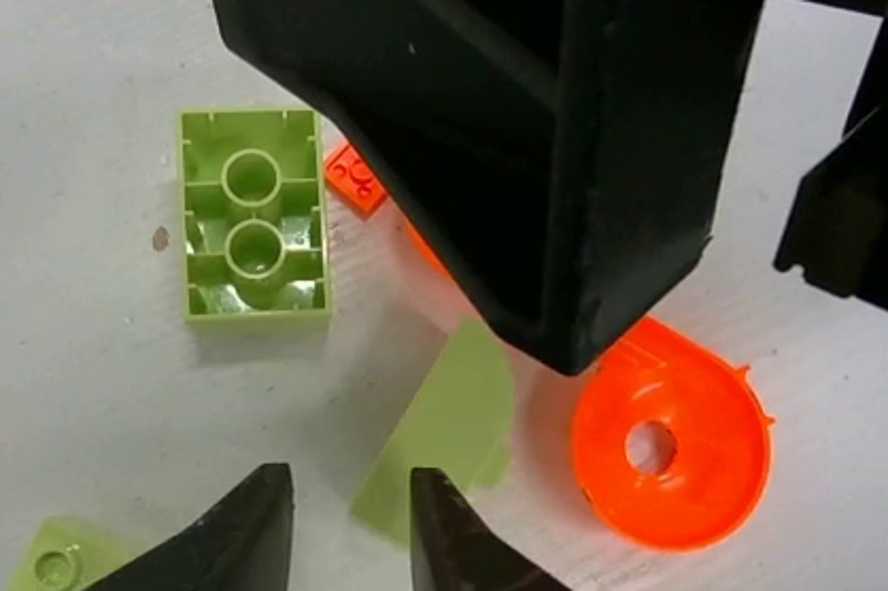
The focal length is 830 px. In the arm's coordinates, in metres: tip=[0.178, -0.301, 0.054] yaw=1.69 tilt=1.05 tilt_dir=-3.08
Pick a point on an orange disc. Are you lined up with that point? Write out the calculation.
Orange disc: pixel (670, 424)
Where the gripper would land if it went straight down: (349, 493)
Offset right in the picture ~ 0.074 m
Offset up in the picture ~ 0.016 m
Picture right, in the arm's axes = (cos(yaw), sin(yaw)) = (cos(1.69), sin(1.69)) = (-0.119, 0.993)
Picture up, in the arm's axes = (-sin(yaw), cos(yaw)) = (-0.993, -0.119)
Move = offset right * picture right + offset up * picture up = 0.074 * (-0.119, 0.993) + 0.016 * (-0.993, -0.119) = (-0.025, 0.072) m
Target = tip + move = (0.178, -0.301) + (-0.025, 0.072) = (0.153, -0.229) m
Length of the move = sqrt((-0.025)**2 + 0.072**2) = 0.076 m
Lined up (within 0.02 m)? 0.076 >= 0.02, so no
